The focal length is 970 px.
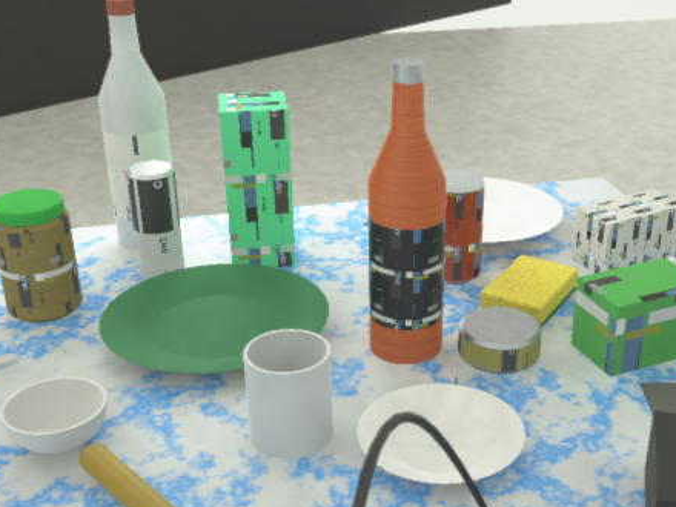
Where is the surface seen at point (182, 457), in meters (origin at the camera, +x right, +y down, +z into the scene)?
(-0.135, 0.178, 0.861)

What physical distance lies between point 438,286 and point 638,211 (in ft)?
1.082

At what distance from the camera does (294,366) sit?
2.940ft

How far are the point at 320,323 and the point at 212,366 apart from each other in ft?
0.415

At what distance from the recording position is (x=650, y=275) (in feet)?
3.195

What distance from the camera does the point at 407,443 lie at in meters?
0.859

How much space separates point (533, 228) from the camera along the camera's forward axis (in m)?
1.261

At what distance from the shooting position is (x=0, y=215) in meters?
1.033

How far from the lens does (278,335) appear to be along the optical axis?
0.881 m

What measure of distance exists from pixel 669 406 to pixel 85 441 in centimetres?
53.4

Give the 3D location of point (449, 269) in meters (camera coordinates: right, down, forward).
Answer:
(0.130, 0.019, 1.130)

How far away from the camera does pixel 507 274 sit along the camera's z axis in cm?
109.9

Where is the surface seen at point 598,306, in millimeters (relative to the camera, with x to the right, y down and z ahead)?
(259, 53, 949)

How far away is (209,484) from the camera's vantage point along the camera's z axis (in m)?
0.825

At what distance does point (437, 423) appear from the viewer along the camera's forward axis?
2.903ft
